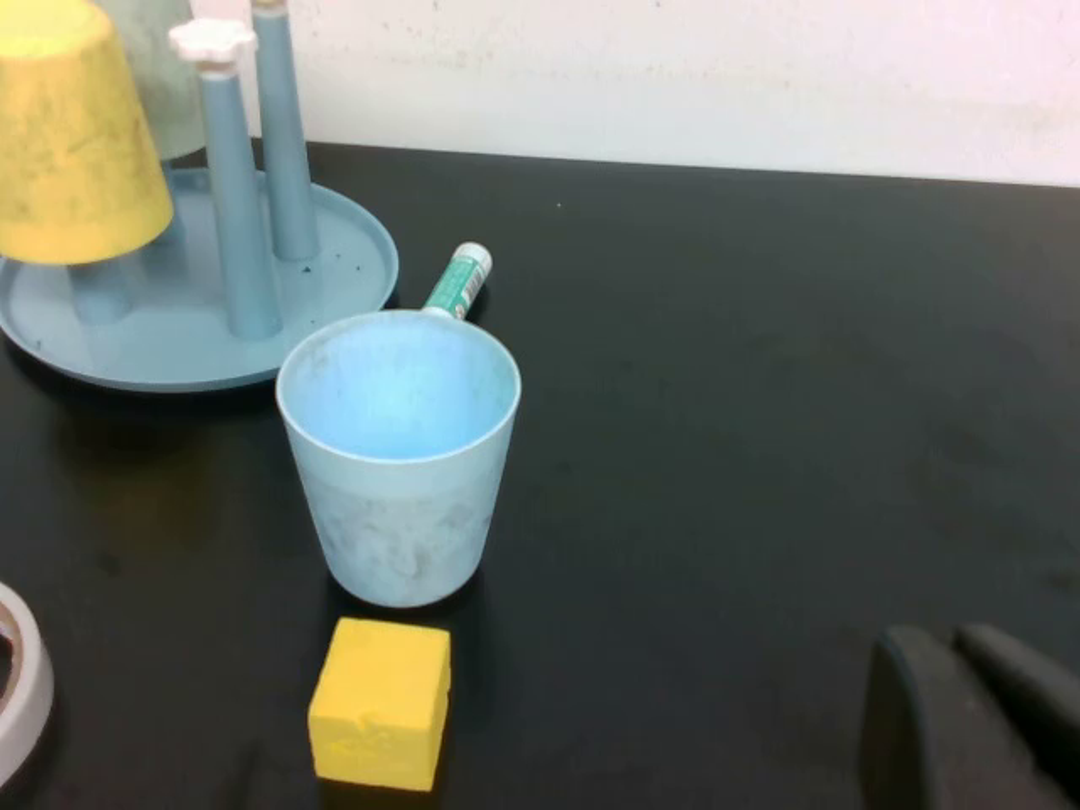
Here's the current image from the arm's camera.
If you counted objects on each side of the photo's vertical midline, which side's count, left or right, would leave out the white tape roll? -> Right.
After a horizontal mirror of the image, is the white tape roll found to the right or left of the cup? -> Right.
